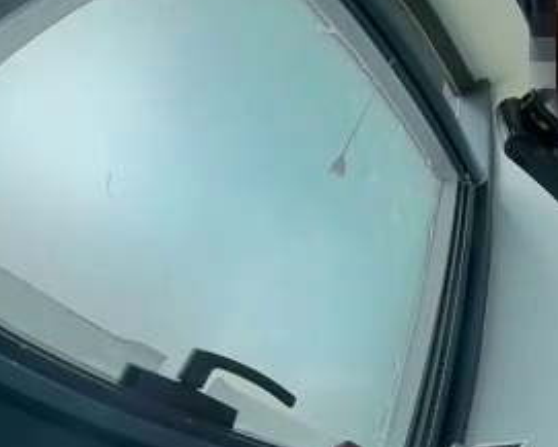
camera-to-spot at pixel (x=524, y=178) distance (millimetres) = 722
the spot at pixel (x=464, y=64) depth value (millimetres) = 1174
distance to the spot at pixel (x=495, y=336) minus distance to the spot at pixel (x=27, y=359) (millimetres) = 325
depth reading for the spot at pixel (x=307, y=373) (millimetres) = 378
